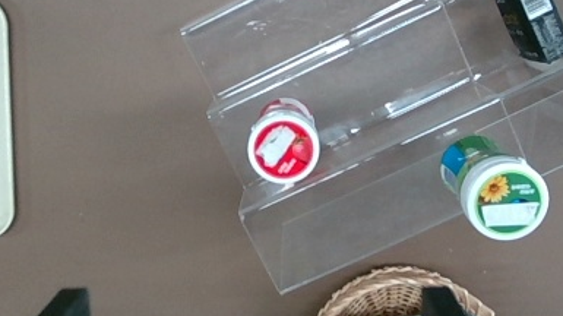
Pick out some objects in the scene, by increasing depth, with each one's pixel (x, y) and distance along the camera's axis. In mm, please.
white jar with green label: [502, 196], 355 mm
white jar with red label: [284, 144], 403 mm

